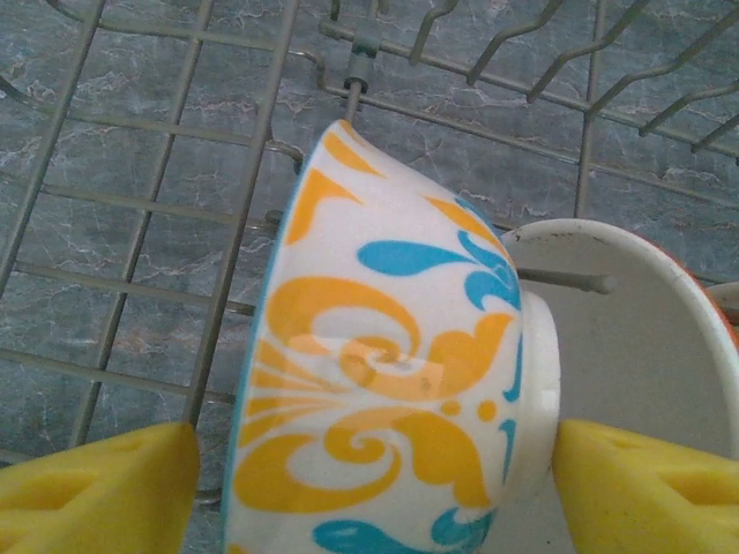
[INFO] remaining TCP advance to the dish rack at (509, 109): 19 cm.
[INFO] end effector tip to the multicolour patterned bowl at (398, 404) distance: 3 cm.
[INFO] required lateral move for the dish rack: Right.
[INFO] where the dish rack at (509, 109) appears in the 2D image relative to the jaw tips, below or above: Above.
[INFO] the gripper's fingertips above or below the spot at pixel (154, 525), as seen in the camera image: Above.
